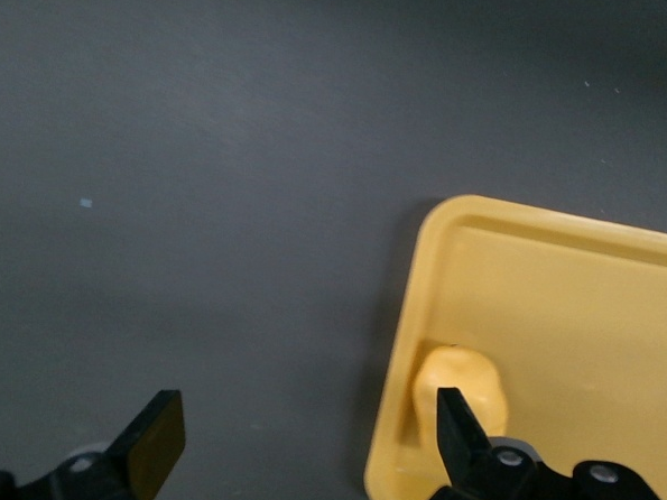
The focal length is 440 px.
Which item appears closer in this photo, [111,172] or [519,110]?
[519,110]

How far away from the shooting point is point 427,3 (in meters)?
0.320

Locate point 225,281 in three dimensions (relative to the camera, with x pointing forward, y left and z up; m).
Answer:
(0.355, 0.088, -0.026)

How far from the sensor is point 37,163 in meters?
0.352

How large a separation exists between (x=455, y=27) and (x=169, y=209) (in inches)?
10.25

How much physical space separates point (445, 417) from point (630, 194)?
0.287 m

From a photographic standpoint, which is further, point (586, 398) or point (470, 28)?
point (586, 398)

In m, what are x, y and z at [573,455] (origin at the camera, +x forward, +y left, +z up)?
(0.352, -0.198, -0.170)

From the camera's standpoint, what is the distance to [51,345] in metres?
0.371

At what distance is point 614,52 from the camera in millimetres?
316

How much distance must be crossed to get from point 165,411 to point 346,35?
291 millimetres

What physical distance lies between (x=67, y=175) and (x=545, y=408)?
432mm

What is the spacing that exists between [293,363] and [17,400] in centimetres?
24.6

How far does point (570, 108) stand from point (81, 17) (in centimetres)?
38.0

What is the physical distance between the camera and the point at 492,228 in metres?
0.330

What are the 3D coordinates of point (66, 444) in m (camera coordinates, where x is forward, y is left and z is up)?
(0.381, 0.235, -0.171)

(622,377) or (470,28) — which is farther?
(622,377)

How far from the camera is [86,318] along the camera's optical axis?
366 mm

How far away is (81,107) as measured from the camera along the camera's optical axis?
344 mm

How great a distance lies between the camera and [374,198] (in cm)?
33.9

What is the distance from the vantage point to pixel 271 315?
1.167ft
